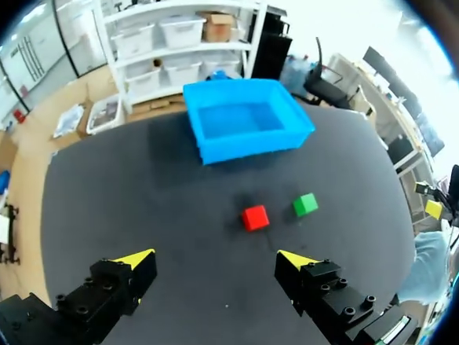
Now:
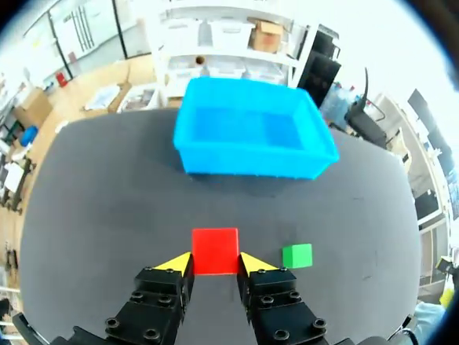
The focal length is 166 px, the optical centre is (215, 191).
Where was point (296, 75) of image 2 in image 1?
[251, 58]
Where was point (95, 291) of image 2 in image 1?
[157, 295]
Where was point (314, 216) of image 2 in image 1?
[306, 175]
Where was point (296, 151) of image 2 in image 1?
[281, 130]
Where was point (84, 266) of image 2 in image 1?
hidden
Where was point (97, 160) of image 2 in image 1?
[112, 176]
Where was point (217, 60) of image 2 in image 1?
[172, 59]
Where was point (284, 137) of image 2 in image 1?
[267, 120]
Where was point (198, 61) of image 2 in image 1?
[155, 64]
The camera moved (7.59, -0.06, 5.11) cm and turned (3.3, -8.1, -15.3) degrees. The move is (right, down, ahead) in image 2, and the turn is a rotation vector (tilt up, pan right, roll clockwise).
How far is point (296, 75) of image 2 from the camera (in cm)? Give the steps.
Same point in image 1: (251, 58)
Lens distortion: too large to triangulate
Depth by eye ≈ 97.4 cm
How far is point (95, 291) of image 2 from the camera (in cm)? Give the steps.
Same point in image 1: (157, 295)
Lens distortion: too large to triangulate
Depth by eye ≈ 16.2 cm
